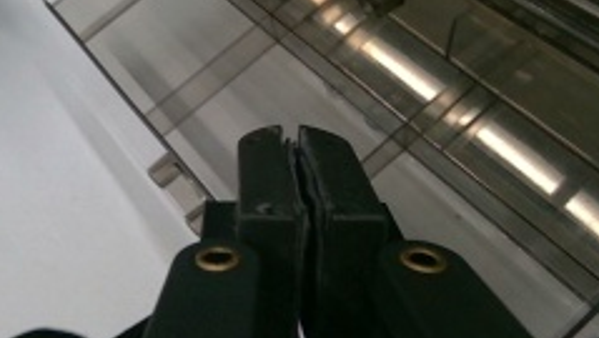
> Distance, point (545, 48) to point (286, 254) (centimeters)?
9.7 centimeters
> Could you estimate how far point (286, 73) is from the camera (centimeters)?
Approximately 26.3 centimeters.
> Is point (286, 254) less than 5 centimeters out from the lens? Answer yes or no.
no
